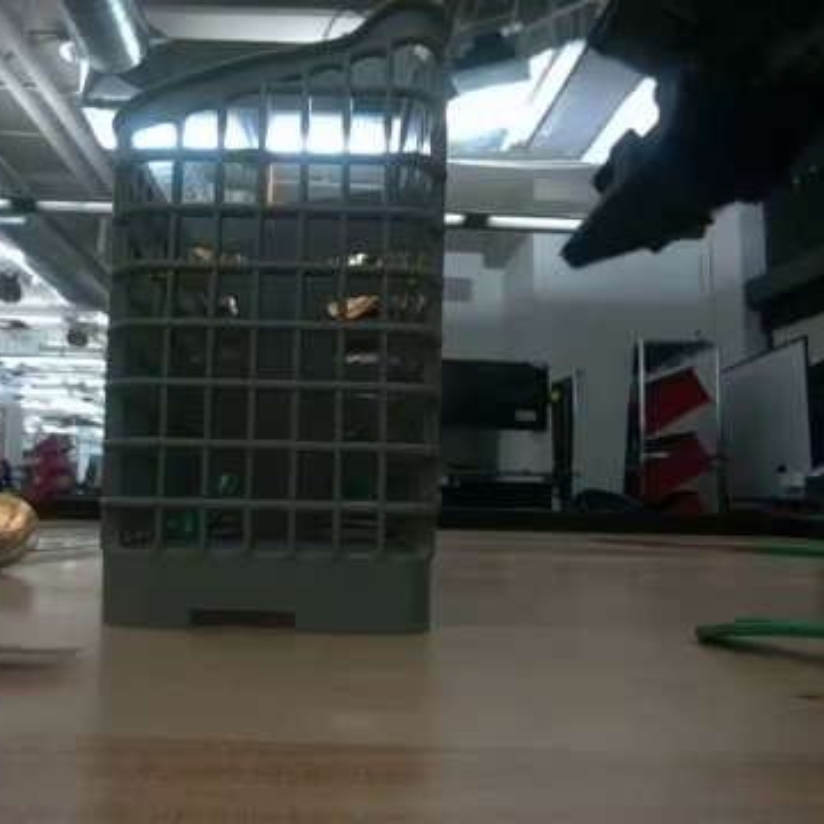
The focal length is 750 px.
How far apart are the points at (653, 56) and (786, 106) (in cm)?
8.1
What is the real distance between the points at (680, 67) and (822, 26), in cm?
5.2
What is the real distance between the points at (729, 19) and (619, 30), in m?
0.048
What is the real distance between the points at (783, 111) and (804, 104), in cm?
0.9
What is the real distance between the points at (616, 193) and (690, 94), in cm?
4.6
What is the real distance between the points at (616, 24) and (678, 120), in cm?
7.4
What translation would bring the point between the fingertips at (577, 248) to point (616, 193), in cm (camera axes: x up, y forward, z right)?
1.9, -1.7, 1.1
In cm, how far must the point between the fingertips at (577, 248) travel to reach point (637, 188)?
3.3
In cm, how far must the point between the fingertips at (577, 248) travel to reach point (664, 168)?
4.5
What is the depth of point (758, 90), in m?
0.287
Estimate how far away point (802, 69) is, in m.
0.277
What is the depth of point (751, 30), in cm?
30.7
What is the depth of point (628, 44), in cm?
34.9
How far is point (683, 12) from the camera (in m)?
0.317
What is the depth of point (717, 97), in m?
0.291
